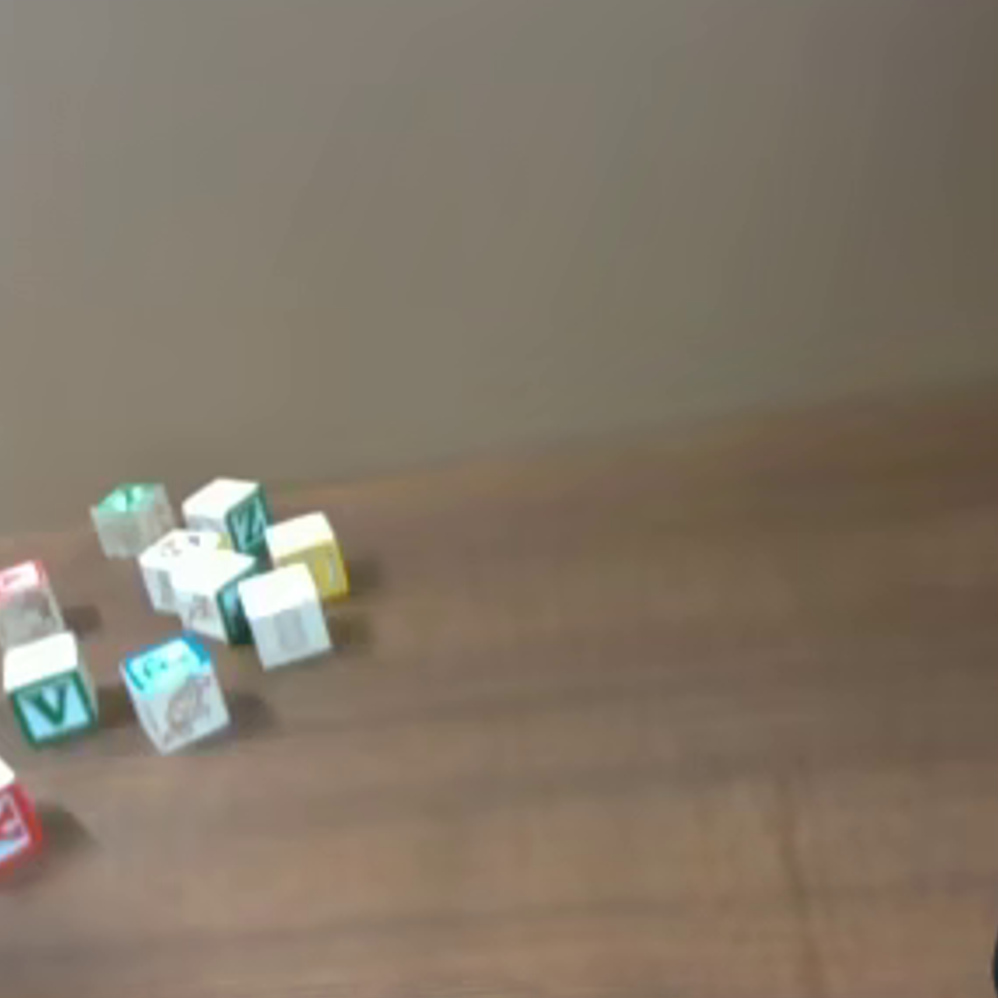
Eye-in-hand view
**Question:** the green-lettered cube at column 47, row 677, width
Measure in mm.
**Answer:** 32 mm wide.

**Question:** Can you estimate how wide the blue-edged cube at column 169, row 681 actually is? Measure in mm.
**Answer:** 31 mm or so.

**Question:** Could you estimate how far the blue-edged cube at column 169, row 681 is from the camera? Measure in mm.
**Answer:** Maybe 432 mm.

